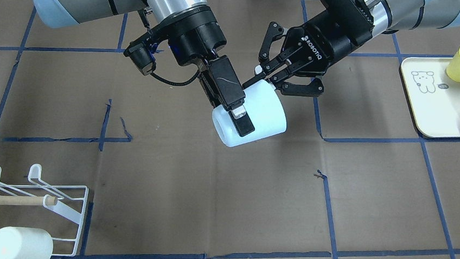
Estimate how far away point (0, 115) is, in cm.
85.9
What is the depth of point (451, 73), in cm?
95.3
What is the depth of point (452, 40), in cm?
102.8
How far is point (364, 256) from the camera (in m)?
0.744
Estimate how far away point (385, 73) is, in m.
0.968
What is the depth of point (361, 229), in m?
0.772
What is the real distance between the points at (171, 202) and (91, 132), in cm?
24.4
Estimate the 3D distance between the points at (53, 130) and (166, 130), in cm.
25.0
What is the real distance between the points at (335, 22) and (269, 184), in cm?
41.5
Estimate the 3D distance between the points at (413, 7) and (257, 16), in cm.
52.8
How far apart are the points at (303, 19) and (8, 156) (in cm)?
77.9
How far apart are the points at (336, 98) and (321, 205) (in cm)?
26.3
